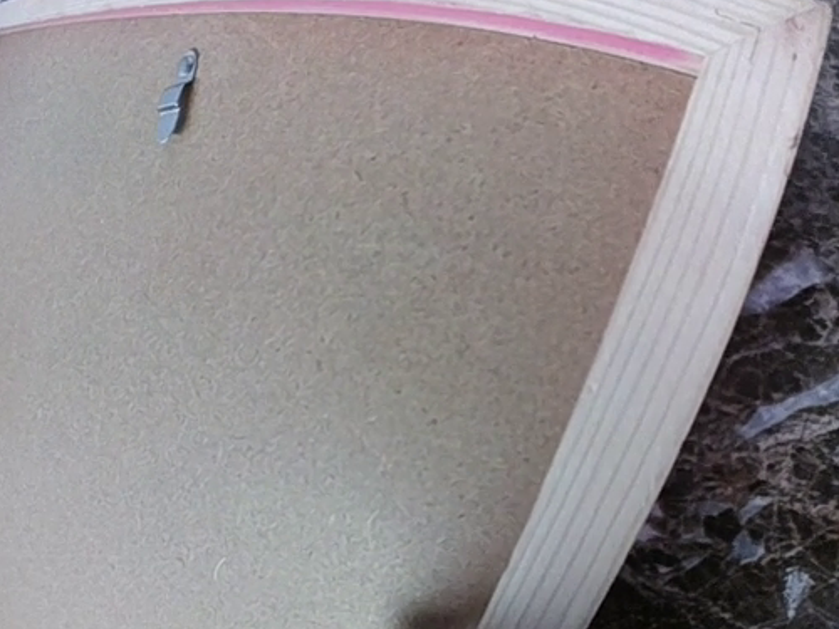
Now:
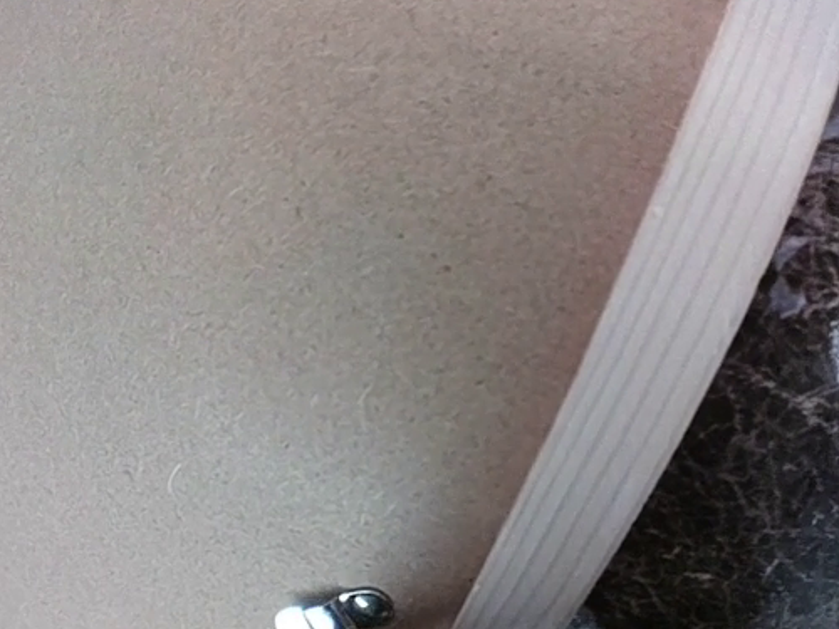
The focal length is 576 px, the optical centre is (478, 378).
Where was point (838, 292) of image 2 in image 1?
[795, 544]
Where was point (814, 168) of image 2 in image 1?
[785, 434]
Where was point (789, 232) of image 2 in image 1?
[754, 491]
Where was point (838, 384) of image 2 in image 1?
[788, 618]
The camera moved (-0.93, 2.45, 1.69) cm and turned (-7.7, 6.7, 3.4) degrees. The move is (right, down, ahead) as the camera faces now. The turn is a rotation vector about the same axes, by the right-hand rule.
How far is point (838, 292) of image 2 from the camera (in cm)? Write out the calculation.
Match in image 1: (795, 544)
Lens distortion: too large to triangulate
Depth ~ 7.0 cm
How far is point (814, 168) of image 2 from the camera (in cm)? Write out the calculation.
Match in image 1: (785, 434)
Lens distortion: too large to triangulate
Depth ~ 6.7 cm
